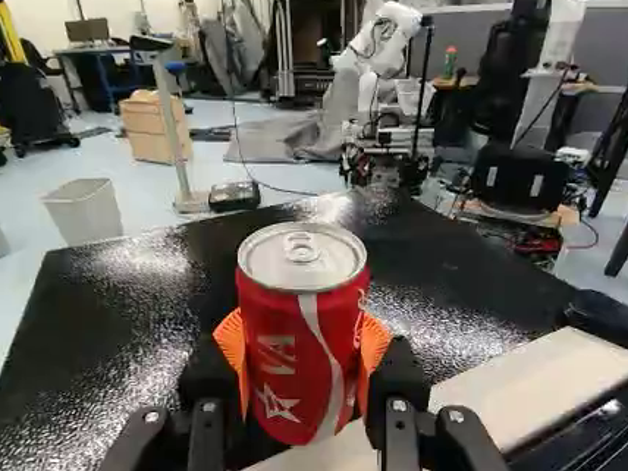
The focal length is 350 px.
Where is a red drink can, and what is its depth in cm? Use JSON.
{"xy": [291, 386], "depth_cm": 15.8}
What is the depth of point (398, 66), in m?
2.246
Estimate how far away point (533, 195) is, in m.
1.371
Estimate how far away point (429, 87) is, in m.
2.141
